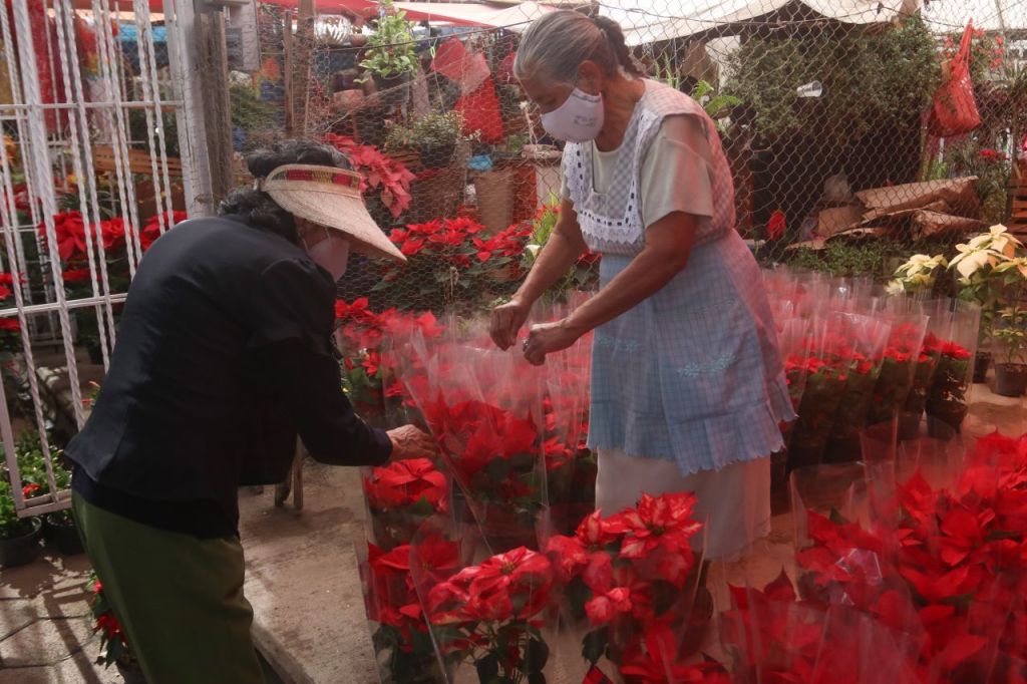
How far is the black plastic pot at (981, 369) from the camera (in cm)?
498.8
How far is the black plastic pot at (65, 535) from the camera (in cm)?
346.7
